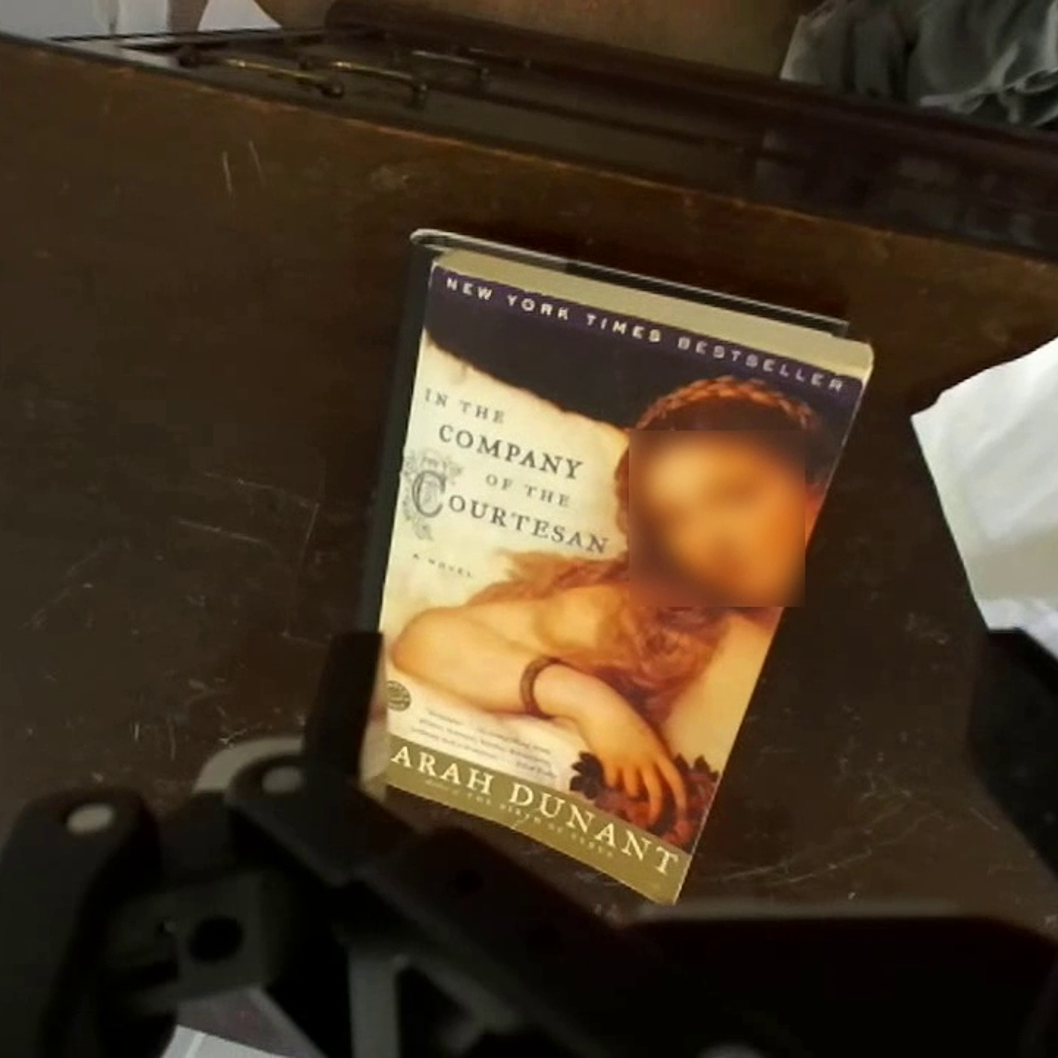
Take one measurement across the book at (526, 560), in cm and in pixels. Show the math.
Physical size ≈ 14.1 cm
Endpoints: (377, 527), (780, 617)
Size in the image = √((780 − 377)² + (617 − 527)²) = 413 px
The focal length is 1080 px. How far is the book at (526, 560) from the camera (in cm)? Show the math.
Distance = focal length × physical size ÷ size in the image = 1080 × 14.1 ÷ 413 = 36.9 cm
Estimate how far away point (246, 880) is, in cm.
11.2
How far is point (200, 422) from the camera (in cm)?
42.7
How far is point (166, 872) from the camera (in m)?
0.110
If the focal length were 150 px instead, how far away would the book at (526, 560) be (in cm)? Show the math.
Distance = focal length × physical size ÷ size in the image = 150 × 14.1 ÷ 413 = 5.1 cm
